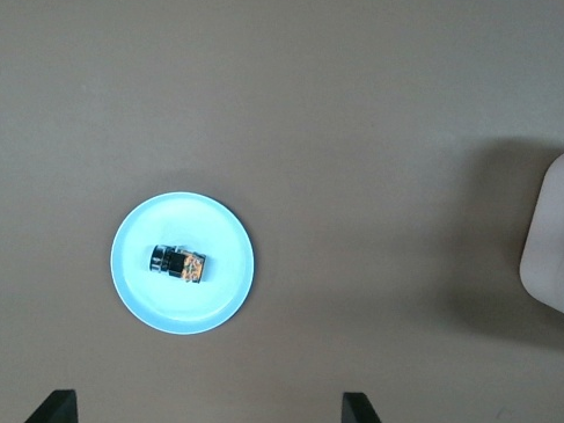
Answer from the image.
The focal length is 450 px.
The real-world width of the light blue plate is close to 18.7 cm.
